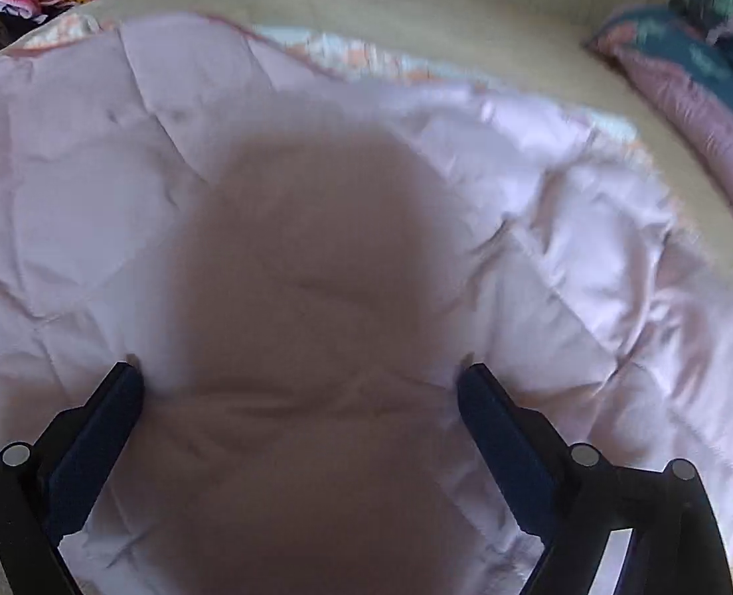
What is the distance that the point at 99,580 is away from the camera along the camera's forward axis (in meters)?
0.07

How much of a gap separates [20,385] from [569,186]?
22.0cm

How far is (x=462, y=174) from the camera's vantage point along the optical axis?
15.0 cm

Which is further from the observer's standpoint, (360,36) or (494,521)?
(360,36)

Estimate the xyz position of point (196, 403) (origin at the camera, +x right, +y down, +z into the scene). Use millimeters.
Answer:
(-43, 29, 98)

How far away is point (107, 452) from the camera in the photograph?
7.6 centimetres

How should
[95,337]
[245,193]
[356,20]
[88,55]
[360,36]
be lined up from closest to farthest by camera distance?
[95,337], [245,193], [88,55], [360,36], [356,20]

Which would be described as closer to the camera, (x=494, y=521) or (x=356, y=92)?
(x=494, y=521)

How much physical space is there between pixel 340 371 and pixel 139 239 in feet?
0.26

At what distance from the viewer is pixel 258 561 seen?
0.08 meters

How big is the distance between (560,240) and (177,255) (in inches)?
5.21

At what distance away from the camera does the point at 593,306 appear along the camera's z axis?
0.13 m

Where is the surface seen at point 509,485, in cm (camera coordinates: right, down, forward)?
(3.3, 4.2, 8.1)

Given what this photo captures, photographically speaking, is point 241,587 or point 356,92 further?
point 356,92

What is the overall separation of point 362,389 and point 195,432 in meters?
0.04

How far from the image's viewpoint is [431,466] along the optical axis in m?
0.10

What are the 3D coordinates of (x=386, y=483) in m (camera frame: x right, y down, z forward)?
(0.006, 0.046, 0.094)

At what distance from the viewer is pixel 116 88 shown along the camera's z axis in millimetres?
148

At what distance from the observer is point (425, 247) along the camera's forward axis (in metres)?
0.13

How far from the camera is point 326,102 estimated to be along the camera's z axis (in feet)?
0.54

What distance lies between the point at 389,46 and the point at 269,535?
593 millimetres

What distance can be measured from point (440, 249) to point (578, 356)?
58 mm

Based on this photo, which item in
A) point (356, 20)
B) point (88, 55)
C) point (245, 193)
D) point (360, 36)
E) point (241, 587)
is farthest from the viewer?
point (356, 20)
